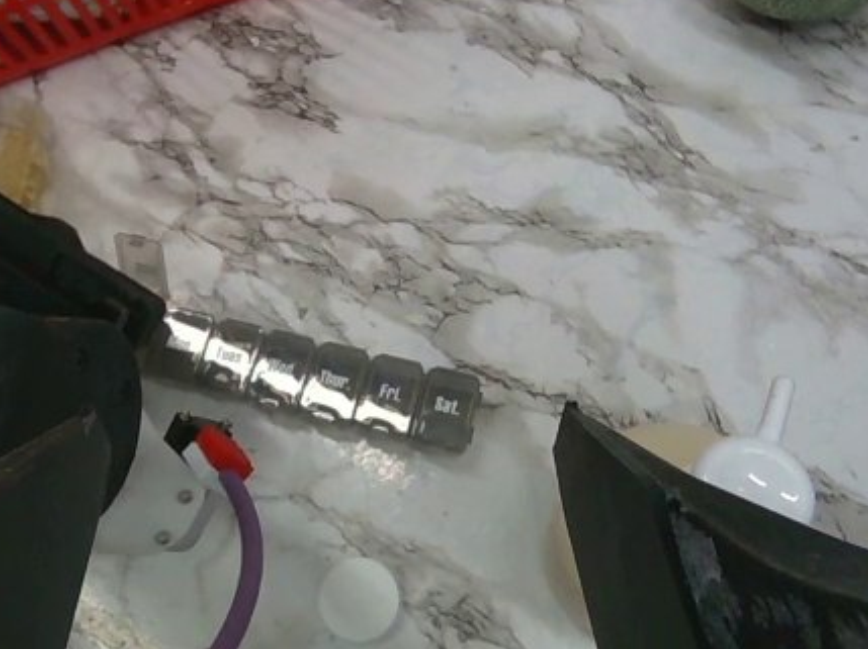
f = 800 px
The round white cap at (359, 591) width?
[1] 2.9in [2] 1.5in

[2]

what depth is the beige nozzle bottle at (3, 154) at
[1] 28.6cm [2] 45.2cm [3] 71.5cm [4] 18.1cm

[2]

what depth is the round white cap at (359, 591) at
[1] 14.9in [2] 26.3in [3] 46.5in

[1]

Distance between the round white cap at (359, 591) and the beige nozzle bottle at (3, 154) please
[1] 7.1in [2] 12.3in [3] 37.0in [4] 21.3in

[2]

